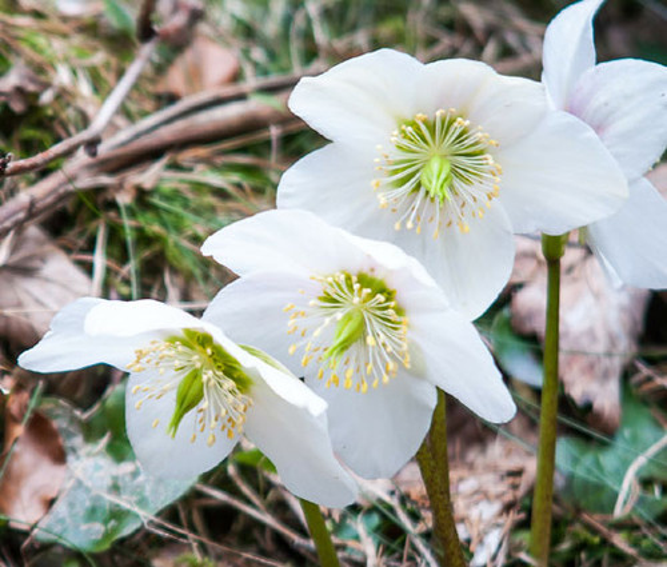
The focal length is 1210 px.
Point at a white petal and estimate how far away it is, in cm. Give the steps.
Location: (280, 244)
Edge pixels: (204, 243), (359, 252)
Span in the image = sqrt((359 - 204)^2 + (252 - 243)^2) = 155 px
Actual span ≈ 3.0 cm
Depth = focal length * actual span / span in the image = 1210 * 3.0 / 155 = 23.4 cm
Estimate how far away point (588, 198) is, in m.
0.235
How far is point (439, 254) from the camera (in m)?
0.250
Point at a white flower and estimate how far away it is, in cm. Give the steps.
Location: (446, 164)
Edge pixels: (291, 108), (619, 204)
Span in the image = sqrt((619 - 291)^2 + (204 - 108)^2) = 342 px
Actual span ≈ 7.0 cm
Depth = focal length * actual span / span in the image = 1210 * 7.0 / 342 = 24.8 cm
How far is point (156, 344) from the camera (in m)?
0.242
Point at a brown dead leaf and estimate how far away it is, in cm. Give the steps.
Location: (583, 326)
Edge pixels: (536, 240), (619, 422)
Span in the image = sqrt((619 - 536)^2 + (422 - 240)^2) = 200 px
Actual span ≈ 5.8 cm
Depth = focal length * actual span / span in the image = 1210 * 5.8 / 200 = 35.1 cm
